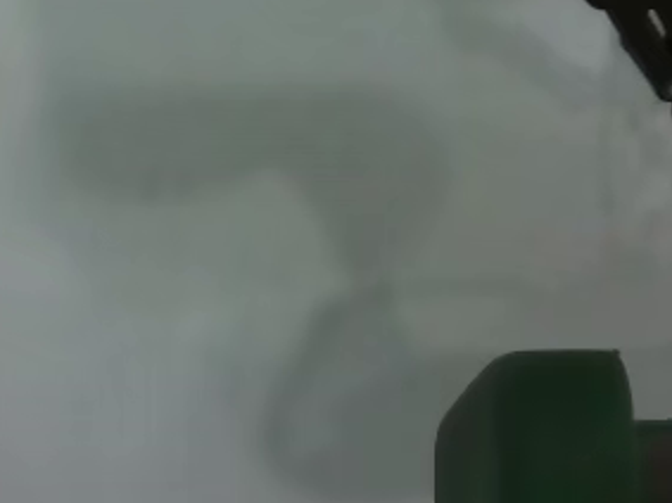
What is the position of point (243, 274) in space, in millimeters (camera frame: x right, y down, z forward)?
(-23, 6, 356)

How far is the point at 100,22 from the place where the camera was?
0.395m

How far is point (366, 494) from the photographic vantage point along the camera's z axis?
32.9 cm

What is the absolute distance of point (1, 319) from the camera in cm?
35.5

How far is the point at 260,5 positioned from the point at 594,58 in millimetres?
90

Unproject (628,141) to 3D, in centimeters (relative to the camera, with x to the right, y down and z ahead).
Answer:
(7.2, -2.8, 36.6)

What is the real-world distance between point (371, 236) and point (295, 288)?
0.023 meters

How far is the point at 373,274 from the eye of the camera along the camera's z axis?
1.161 feet

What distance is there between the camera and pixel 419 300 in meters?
0.350

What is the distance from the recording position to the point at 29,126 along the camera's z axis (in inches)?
14.99

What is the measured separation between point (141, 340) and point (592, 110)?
0.127 meters

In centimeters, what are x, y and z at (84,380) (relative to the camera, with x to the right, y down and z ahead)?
(-6.0, 3.1, 34.5)

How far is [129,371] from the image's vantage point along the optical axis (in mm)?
346

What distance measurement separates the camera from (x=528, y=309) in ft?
1.139

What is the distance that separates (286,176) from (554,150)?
0.219ft

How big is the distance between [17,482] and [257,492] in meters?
0.056

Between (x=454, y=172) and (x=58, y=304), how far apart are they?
104mm

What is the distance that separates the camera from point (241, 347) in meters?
0.347
